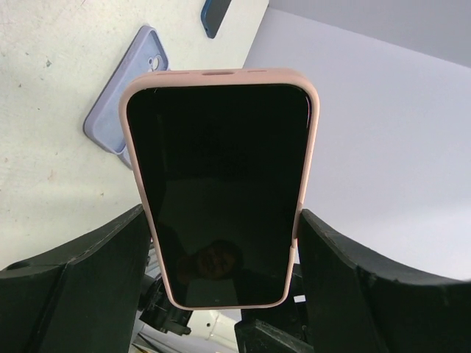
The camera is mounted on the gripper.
Would the pink case @ x=221, y=184 go between two walls 20 centimetres apart? (Y/N)
Y
I'd like the distance from the camera to the pink case @ x=221, y=184. Use a full sentence.
The estimated depth of the pink case @ x=221, y=184 from the camera is 12.9 centimetres.
